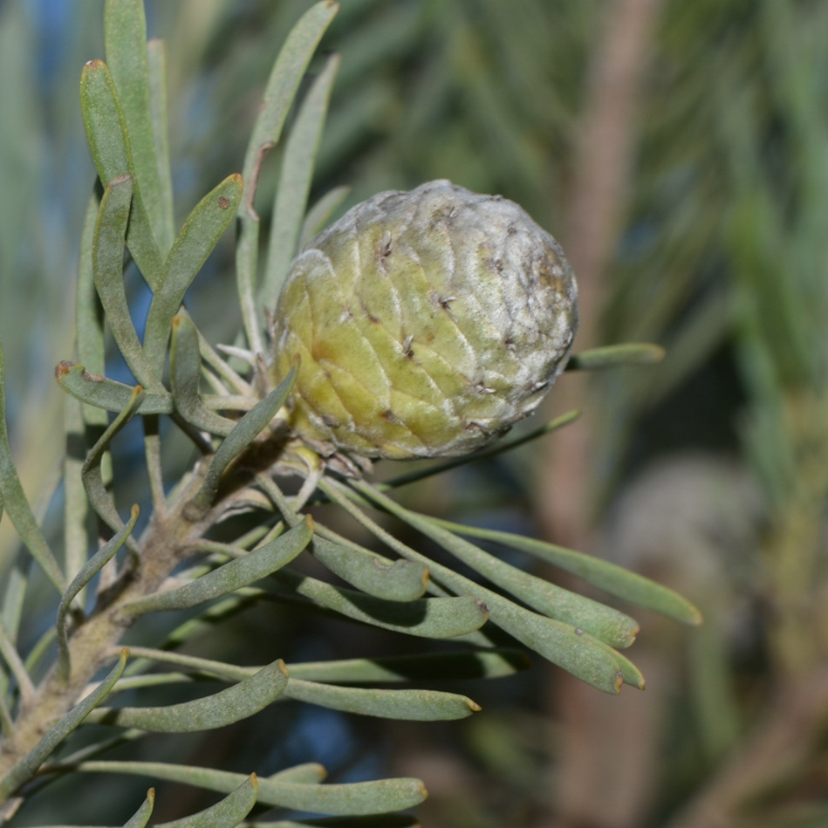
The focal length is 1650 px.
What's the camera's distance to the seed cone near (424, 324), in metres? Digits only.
0.112
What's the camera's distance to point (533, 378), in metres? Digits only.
0.115
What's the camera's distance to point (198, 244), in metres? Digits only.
0.106
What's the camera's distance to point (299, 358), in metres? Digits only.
0.117
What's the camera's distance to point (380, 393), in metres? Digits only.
0.115
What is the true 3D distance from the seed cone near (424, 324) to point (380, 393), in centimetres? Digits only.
0.6
